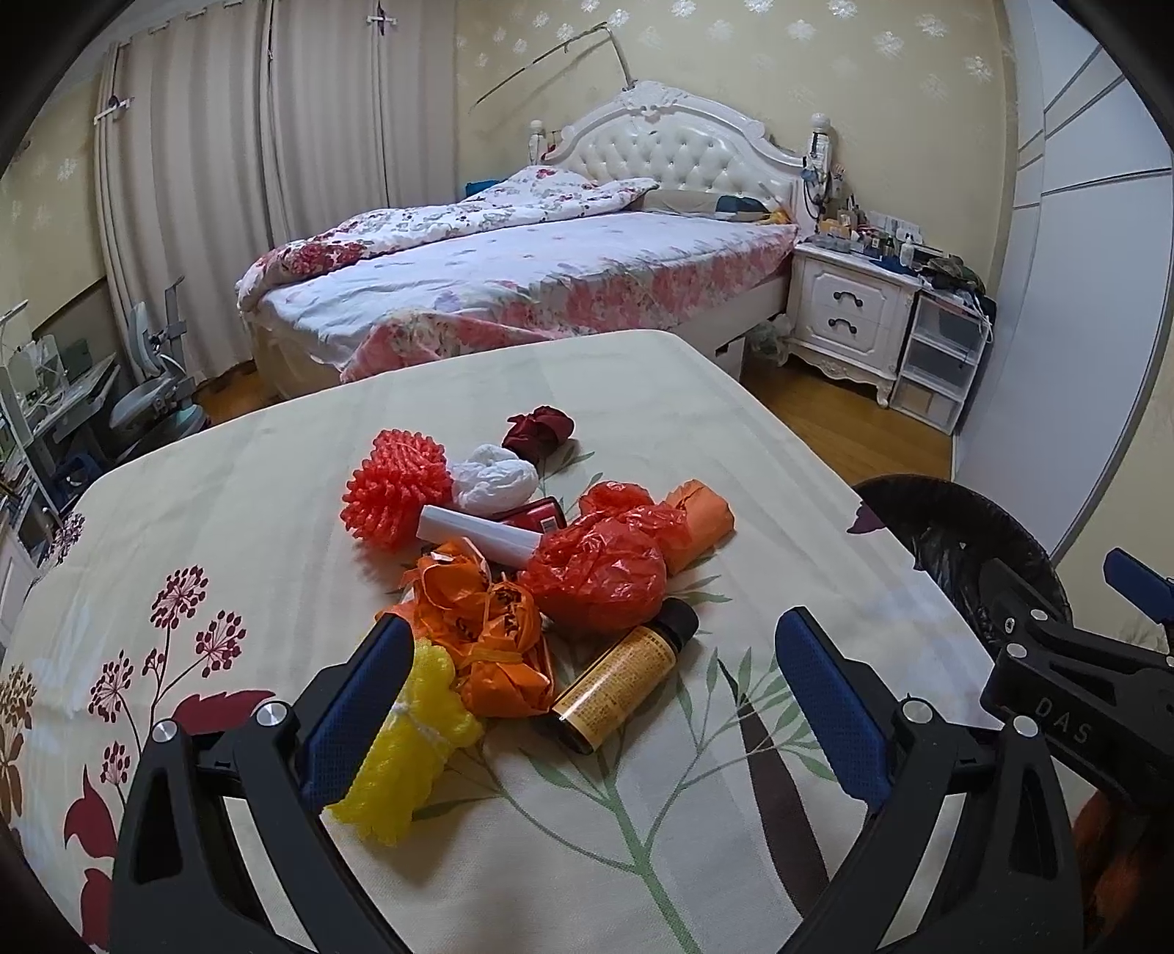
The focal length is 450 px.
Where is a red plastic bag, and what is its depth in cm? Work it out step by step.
Pixel: (596, 574)
Opposite edges: (556, 530), (663, 598)
Span in pixels = sqrt((663 - 556)^2 + (598 - 530)^2) = 127 px
True span ≈ 4.8 cm
Depth = focal length * true span / span in pixels = 450 * 4.8 / 127 = 17.0 cm
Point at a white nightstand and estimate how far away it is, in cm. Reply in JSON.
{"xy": [850, 306], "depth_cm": 143.7}
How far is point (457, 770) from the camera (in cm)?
13.8
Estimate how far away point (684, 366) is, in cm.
37.8
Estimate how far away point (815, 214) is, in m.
1.56
